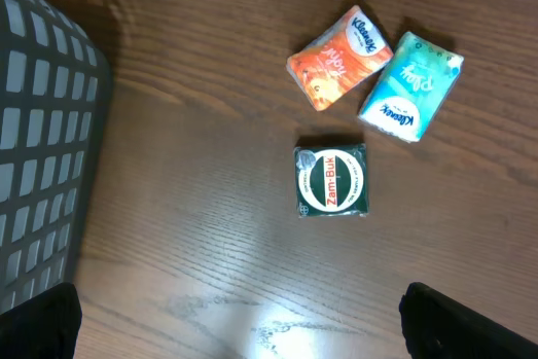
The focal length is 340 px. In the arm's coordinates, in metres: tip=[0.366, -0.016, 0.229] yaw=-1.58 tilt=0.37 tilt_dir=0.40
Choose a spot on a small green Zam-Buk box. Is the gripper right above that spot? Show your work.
Small green Zam-Buk box: pixel (331, 168)
Where the gripper would land: (272, 189)
Gap right in the image ≈ 0.052 m
Gap up in the image ≈ 0.024 m
Image right, in the arm's axes = (cos(yaw), sin(yaw)) = (cos(-1.58), sin(-1.58)) = (-0.009, -1.000)
Image up, in the arm's axes = (-sin(yaw), cos(yaw)) = (1.000, -0.009)
Move = gap right · image right + gap up · image up = 0.052 · (-0.009, -1.000) + 0.024 · (1.000, -0.009) = (0.024, -0.052) m
New position = tip + move = (0.366, -0.016) + (0.024, -0.052) = (0.390, -0.068) m
Distance to move = √(0.024² + (-0.052)²) = 0.057 m
Lined up (within 0.02 m)? 0.057 ≥ 0.02, so no
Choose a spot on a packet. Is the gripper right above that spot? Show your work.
Packet: pixel (406, 97)
Where the gripper would land: (272, 189)
Gap right in the image ≈ 0.108 m
Gap up in the image ≈ 0.084 m
Image right, in the arm's axes = (cos(yaw), sin(yaw)) = (cos(-1.58), sin(-1.58)) = (-0.009, -1.000)
Image up, in the arm's axes = (-sin(yaw), cos(yaw)) = (1.000, -0.009)
Move = gap right · image right + gap up · image up = 0.108 · (-0.009, -1.000) + 0.084 · (1.000, -0.009) = (0.083, -0.109) m
New position = tip + move = (0.366, -0.016) + (0.083, -0.109) = (0.449, -0.125) m
Distance to move = √(0.083² + (-0.109)²) = 0.137 m
Lined up (within 0.02 m)? 0.137 ≥ 0.02, so no
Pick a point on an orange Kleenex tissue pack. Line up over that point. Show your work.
Orange Kleenex tissue pack: pixel (350, 51)
Where the gripper would land: (272, 189)
Gap right in the image ≈ 0.062 m
Gap up in the image ≈ 0.120 m
Image right, in the arm's axes = (cos(yaw), sin(yaw)) = (cos(-1.58), sin(-1.58)) = (-0.009, -1.000)
Image up, in the arm's axes = (-sin(yaw), cos(yaw)) = (1.000, -0.009)
Move = gap right · image right + gap up · image up = 0.062 · (-0.009, -1.000) + 0.120 · (1.000, -0.009) = (0.119, -0.063) m
New position = tip + move = (0.366, -0.016) + (0.119, -0.063) = (0.485, -0.079) m
Distance to move = √(0.119² + (-0.063)²) = 0.135 m
Lined up before moving (within 0.02 m)? 0.135 ≥ 0.02, so no
